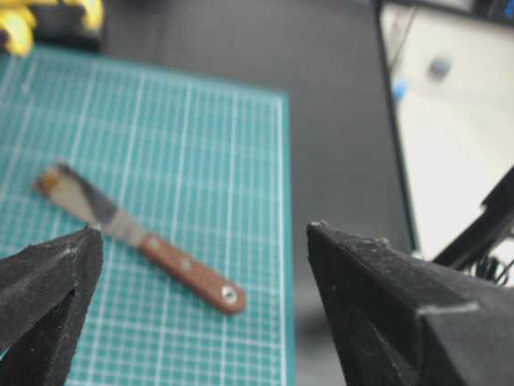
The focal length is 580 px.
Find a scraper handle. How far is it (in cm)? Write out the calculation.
Pixel: (219, 291)
Edge pixels: (142, 243), (244, 308)
Apparent span = √((244 - 142)² + (308 - 243)²) = 121 px
True span ≈ 9.9 cm
Depth = focal length × true span / apparent span = 580 × 9.9 / 121 = 47.5 cm
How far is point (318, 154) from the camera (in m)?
0.597
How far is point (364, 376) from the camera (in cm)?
13.2
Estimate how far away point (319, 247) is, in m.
0.149
